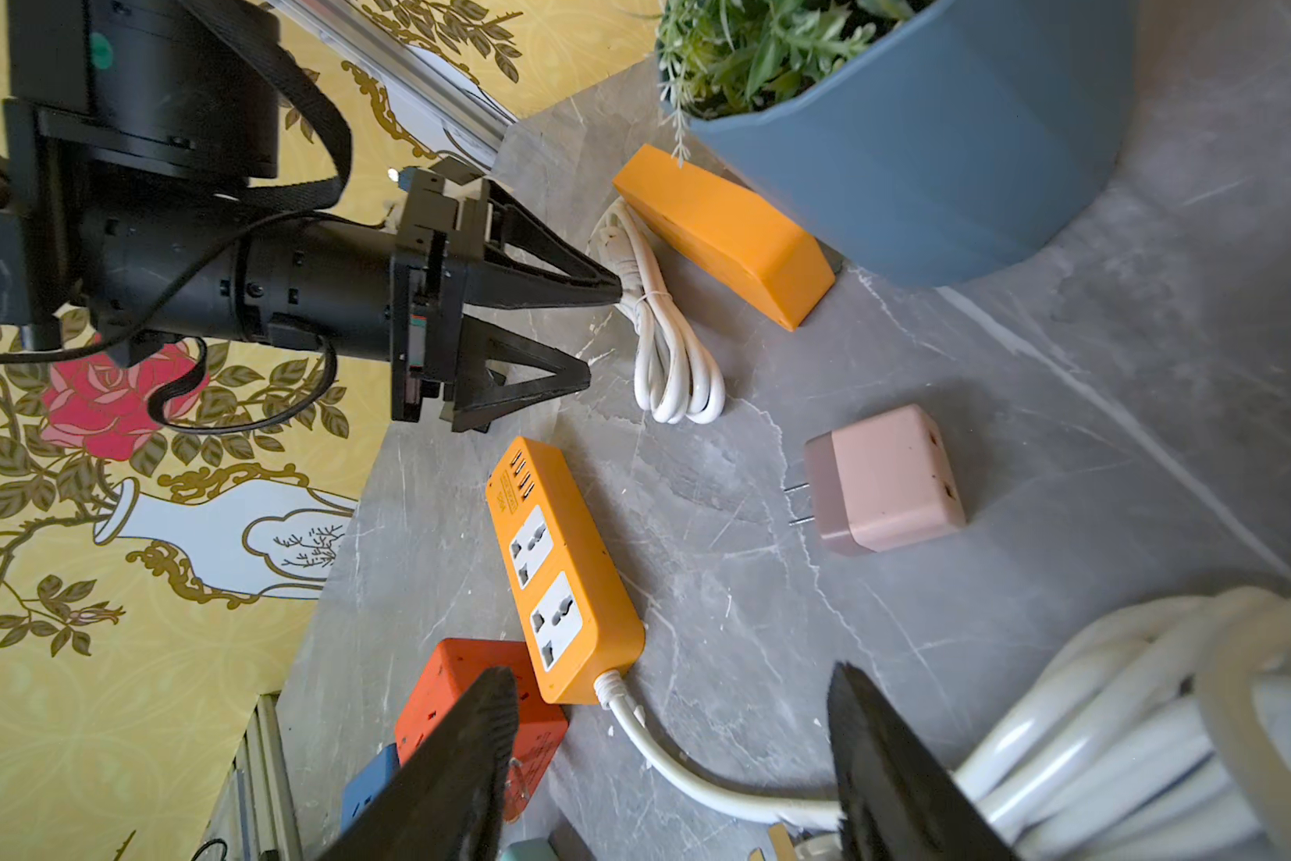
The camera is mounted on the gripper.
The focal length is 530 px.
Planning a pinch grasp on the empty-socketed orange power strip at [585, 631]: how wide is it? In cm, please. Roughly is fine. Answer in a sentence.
The width of the empty-socketed orange power strip at [585, 631] is 6 centimetres.
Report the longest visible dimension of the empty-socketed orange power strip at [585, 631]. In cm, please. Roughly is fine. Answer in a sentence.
The true length of the empty-socketed orange power strip at [585, 631], not its pixel size, is 15 centimetres.
